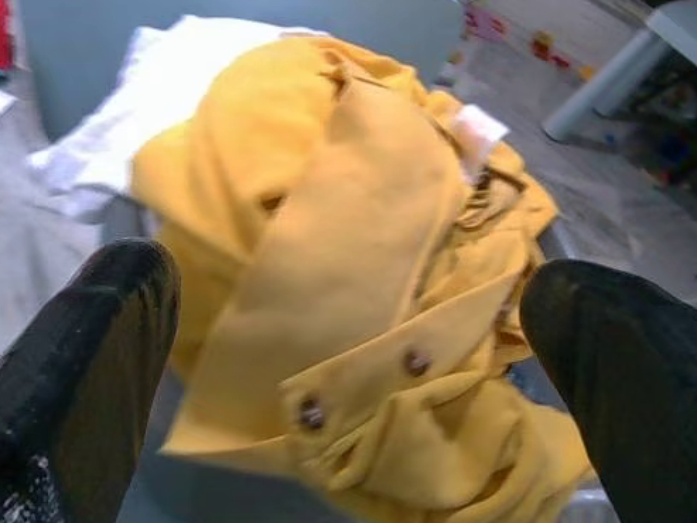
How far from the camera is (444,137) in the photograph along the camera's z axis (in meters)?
0.281

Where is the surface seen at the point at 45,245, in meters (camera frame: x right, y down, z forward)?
(-0.503, -0.027, 0.936)

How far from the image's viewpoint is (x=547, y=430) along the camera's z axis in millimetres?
279

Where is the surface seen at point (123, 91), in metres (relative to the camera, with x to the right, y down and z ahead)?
(-0.129, -0.098, 0.323)

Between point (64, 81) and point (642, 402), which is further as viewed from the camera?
point (64, 81)

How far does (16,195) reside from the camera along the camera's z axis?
3.139 feet

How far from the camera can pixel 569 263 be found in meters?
0.099

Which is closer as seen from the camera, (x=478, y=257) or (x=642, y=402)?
(x=642, y=402)

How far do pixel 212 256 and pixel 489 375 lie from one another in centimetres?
13.5

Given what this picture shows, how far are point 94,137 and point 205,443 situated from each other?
0.178 meters

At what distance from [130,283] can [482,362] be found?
0.672 ft

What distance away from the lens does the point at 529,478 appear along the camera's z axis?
251mm

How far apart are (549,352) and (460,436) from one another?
0.532ft

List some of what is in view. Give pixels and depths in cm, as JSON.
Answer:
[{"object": "white cloth", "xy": [171, 86], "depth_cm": 31.6}]

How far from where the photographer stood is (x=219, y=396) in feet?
0.787

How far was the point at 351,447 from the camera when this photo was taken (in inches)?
9.01

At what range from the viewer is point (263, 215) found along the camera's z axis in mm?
235

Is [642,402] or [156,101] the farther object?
[156,101]
